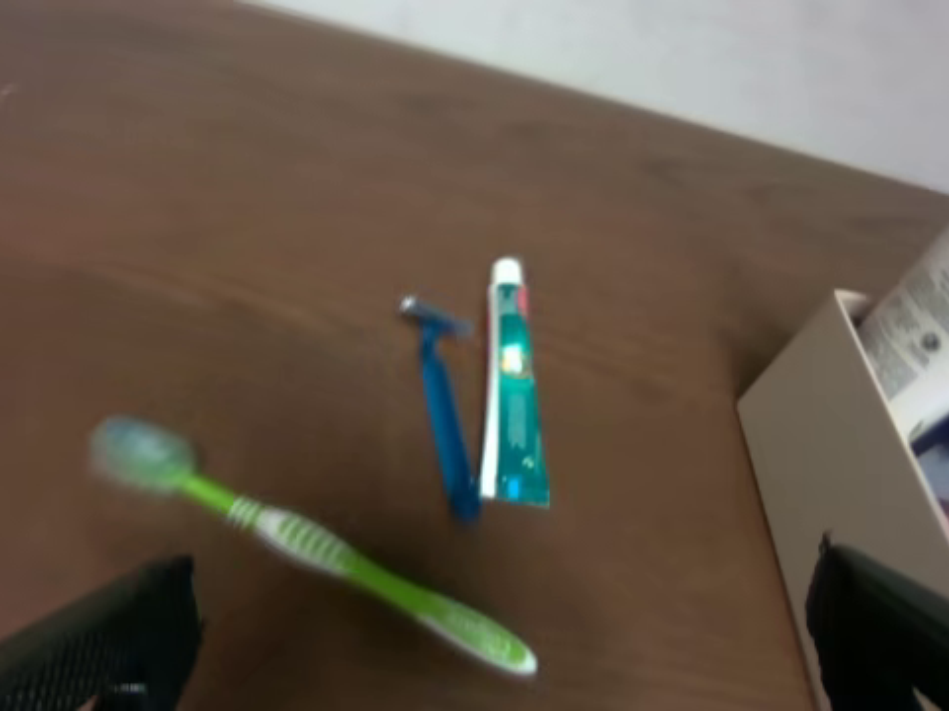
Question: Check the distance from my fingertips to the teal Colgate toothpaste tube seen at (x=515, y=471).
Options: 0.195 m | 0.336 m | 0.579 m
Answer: 0.195 m

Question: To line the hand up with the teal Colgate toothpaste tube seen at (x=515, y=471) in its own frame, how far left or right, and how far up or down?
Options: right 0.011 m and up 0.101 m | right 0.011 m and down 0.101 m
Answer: right 0.011 m and down 0.101 m

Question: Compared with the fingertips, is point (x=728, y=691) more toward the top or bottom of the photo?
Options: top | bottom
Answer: bottom

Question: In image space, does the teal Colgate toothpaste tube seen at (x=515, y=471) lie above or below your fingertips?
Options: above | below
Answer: above

